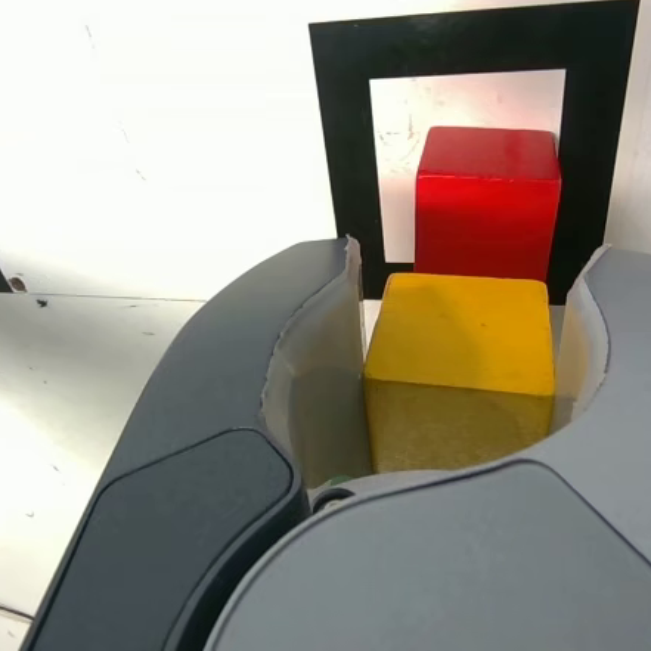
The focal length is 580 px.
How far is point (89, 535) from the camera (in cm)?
6.6
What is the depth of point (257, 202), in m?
0.224
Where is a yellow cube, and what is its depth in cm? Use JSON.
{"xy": [496, 393], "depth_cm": 11.4}
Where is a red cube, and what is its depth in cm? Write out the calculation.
Pixel: (486, 182)
Opposite edges: (417, 198), (557, 206)
Size in pixels = sqrt((557 - 417)^2 + (206 - 198)^2) = 140 px
Actual size ≈ 3.9 cm
Depth = focal length * actual size / size in pixels = 580 * 3.9 / 140 = 16.2 cm
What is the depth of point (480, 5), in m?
0.170
